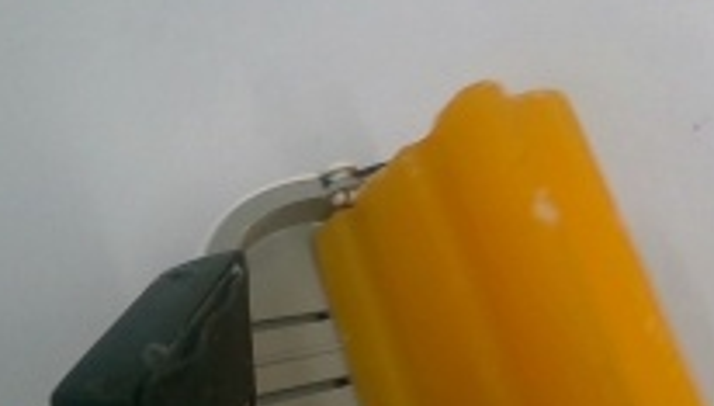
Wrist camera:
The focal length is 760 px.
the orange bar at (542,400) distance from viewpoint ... 127 millimeters
